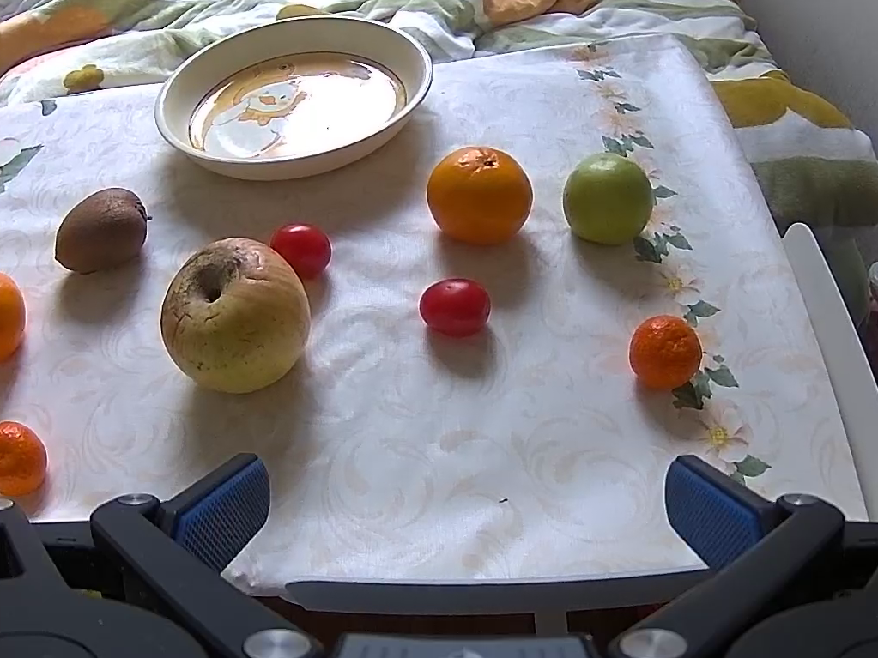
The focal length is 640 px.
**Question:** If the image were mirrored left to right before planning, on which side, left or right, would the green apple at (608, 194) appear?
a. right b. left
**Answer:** b.

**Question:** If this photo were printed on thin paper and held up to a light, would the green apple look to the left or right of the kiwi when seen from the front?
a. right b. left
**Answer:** a.

